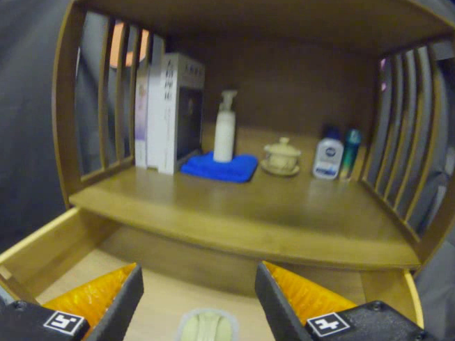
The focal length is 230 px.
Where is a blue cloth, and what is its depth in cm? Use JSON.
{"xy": [235, 171], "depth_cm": 42.4}
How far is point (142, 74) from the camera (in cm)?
39.1
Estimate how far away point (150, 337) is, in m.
0.198
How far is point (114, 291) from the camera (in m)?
0.100
